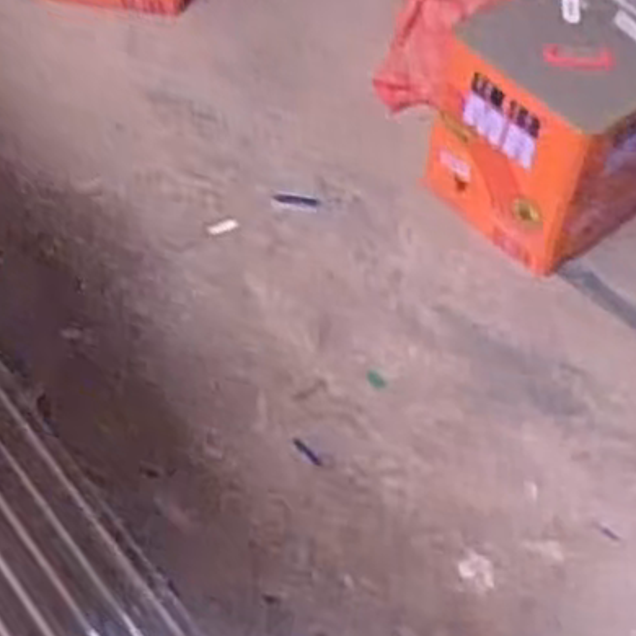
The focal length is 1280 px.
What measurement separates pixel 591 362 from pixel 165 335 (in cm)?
51.0

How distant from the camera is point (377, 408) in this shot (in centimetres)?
146.2

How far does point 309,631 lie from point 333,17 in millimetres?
885

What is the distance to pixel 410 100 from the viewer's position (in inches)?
68.15

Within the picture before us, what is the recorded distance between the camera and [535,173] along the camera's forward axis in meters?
1.543

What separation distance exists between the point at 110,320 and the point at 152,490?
0.225 meters

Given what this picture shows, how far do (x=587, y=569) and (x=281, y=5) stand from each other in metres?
0.886

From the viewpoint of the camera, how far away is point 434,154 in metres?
1.656

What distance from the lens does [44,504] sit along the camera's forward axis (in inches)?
51.62

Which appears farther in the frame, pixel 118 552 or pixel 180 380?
pixel 180 380

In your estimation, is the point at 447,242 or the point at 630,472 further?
the point at 447,242

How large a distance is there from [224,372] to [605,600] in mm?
488

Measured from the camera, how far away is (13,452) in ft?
4.364

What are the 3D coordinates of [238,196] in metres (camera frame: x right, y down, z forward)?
(-0.100, -0.154, 1.626)

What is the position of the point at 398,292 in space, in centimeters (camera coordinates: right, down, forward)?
(9.9, -3.1, 156.6)

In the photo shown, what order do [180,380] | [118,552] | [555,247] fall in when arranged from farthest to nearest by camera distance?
[555,247] → [180,380] → [118,552]

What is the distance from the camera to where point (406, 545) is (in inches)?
53.68

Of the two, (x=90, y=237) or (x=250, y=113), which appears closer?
(x=90, y=237)

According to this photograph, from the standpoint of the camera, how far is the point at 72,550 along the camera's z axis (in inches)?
51.08

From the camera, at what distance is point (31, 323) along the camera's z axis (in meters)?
1.433

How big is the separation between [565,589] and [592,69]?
63.8 cm

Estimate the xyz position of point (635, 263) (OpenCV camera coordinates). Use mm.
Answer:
(406, -70, 1630)

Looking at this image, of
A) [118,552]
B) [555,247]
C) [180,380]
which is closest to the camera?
[118,552]
